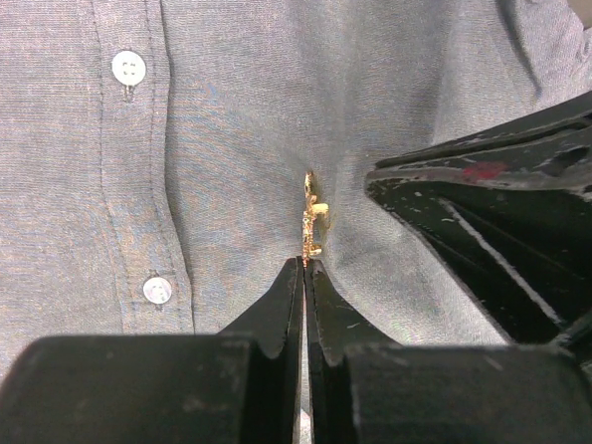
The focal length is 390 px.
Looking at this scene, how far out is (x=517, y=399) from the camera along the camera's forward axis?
0.100 ft

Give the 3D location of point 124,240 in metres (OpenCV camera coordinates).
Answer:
(-0.068, 0.007, 0.155)

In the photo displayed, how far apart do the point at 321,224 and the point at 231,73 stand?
0.07 metres

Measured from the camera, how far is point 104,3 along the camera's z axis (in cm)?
13.5

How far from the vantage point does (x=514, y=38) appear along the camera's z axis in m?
0.16

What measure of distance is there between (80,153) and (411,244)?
0.14 metres

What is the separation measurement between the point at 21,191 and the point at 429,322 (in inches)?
7.24

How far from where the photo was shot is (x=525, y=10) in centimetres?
16.0

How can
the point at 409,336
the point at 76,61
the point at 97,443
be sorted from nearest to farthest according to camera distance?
the point at 97,443 < the point at 76,61 < the point at 409,336

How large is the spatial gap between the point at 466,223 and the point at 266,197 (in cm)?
8.1

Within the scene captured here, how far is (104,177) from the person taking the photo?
0.15m

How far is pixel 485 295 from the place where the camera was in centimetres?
11.3

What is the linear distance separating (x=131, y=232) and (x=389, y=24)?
0.13 meters

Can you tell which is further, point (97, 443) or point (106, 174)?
point (106, 174)

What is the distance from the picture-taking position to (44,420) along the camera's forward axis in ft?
0.10

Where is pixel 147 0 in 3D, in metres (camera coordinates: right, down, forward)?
(-0.053, -0.079, 0.137)

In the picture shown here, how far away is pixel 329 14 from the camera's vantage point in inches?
5.88

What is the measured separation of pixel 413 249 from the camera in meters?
0.18

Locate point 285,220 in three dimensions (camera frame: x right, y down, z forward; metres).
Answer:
(-0.005, -0.001, 0.165)

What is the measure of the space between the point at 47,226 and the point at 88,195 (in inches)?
0.78

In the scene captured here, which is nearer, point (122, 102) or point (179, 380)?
point (179, 380)

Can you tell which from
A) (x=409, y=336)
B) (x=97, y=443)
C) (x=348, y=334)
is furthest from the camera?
(x=409, y=336)

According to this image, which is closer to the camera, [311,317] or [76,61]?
[311,317]
